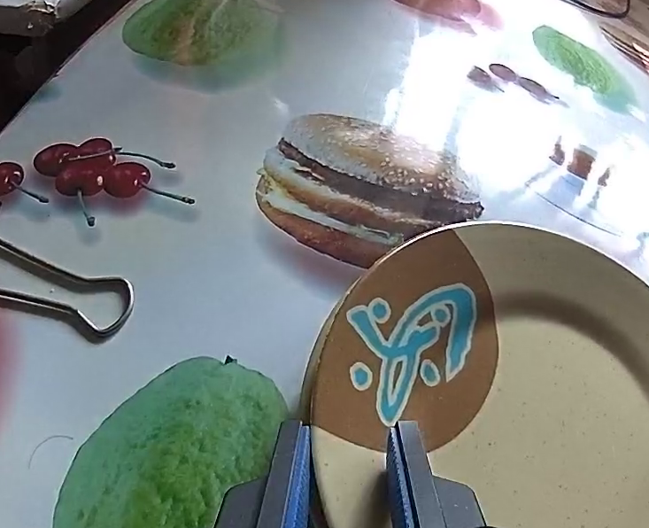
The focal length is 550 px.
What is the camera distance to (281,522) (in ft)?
0.269

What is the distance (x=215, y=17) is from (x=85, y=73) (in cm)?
8.1

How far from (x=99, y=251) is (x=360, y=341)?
3.82 inches

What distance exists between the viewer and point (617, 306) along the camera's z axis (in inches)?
6.57

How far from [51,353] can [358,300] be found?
0.308 ft

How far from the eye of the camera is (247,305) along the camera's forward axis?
174 mm

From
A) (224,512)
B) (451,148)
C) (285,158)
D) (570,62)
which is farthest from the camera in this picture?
(570,62)

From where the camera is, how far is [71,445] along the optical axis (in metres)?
0.134

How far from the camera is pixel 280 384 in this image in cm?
16.0

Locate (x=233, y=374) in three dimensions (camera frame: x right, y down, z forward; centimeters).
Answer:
(-2.7, 3.3, 15.9)

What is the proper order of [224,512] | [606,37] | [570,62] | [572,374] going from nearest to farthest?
[224,512]
[572,374]
[570,62]
[606,37]

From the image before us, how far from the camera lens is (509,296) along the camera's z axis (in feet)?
0.527

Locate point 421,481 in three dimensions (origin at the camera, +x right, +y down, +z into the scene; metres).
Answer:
(0.018, 0.040, 0.093)

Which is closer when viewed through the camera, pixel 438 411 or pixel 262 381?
pixel 438 411

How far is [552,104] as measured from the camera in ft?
0.974

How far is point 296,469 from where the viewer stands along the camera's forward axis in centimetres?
10.0

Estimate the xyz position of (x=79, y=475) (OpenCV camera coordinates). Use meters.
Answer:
(-0.068, 0.057, 0.130)

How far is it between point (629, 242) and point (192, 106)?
8.44 inches

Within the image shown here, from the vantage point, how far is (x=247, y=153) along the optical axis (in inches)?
8.42

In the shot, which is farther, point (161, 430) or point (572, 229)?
point (572, 229)

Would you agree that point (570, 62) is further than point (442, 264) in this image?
Yes

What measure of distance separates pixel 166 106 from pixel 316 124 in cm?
6.6

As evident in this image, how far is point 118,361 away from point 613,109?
332mm
